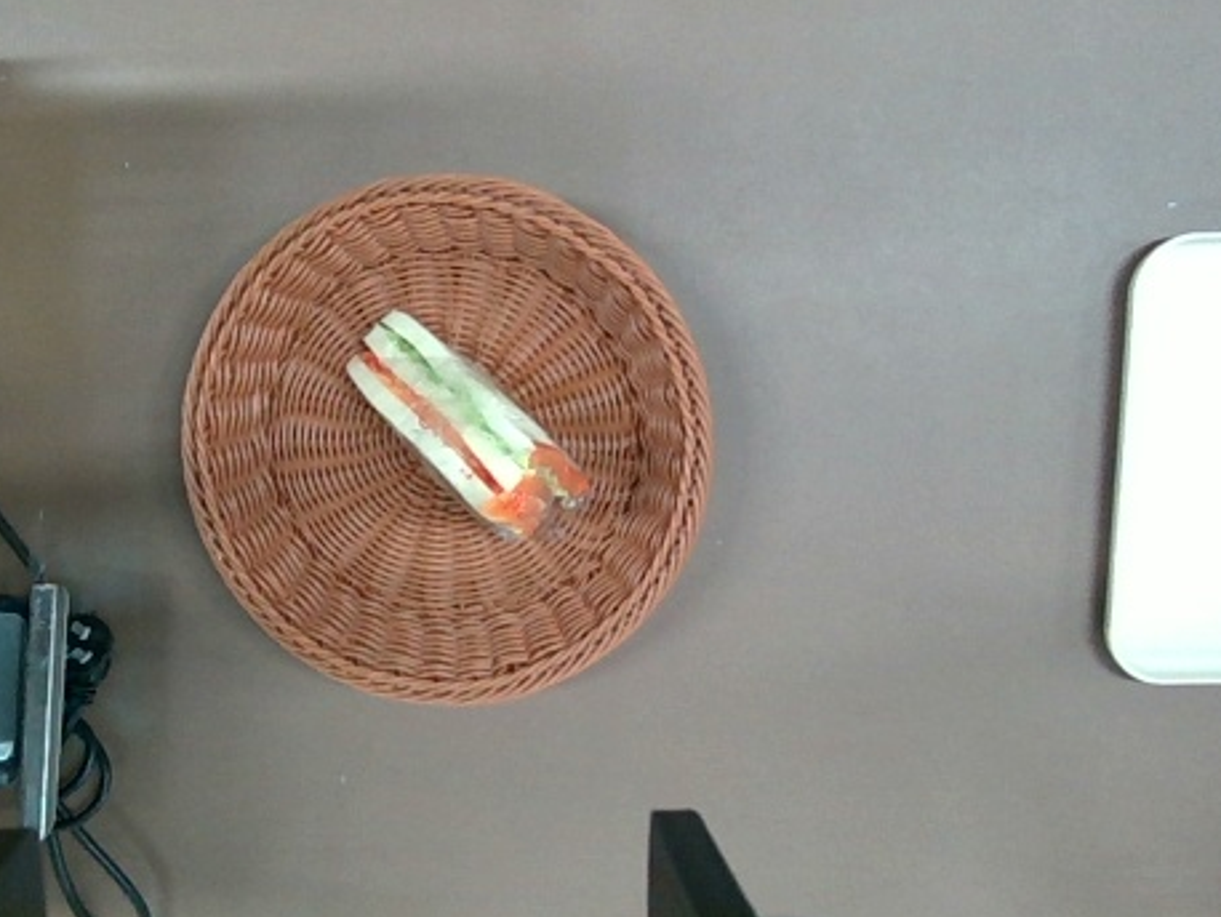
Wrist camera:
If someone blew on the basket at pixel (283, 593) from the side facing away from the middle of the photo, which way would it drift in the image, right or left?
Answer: right
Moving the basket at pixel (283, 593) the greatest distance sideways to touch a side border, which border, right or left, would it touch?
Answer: right
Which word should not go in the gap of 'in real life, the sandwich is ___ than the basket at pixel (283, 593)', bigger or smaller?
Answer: bigger
